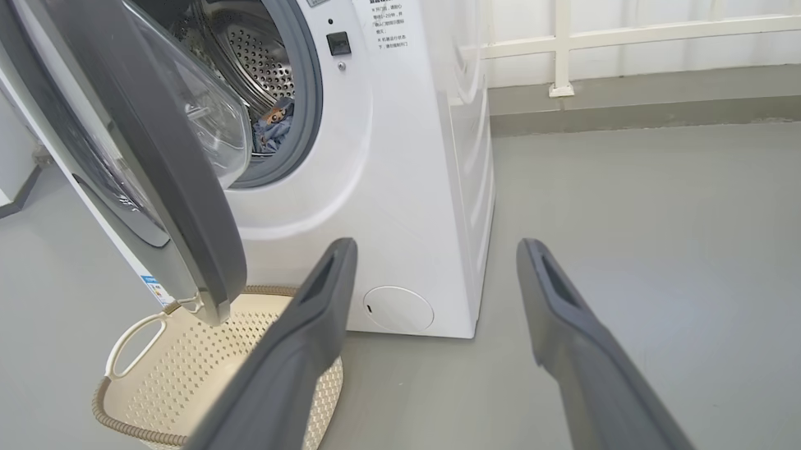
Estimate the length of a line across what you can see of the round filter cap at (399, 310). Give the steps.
Actual span ≈ 10.1 cm
Edge pixels: (363, 303), (433, 317)
Span in the image = √((433 - 363)² + (317 - 303)²) = 71 px
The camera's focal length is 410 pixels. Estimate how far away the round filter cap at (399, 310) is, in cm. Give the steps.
Distance = focal length · actual span / span in the image = 410 · 10.1 / 71 = 58.3 cm
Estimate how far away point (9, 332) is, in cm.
79.1
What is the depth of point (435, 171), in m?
0.438
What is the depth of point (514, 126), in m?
1.186
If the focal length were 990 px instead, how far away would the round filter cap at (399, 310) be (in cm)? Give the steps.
Distance = focal length · actual span / span in the image = 990 · 10.1 / 71 = 140.8 cm
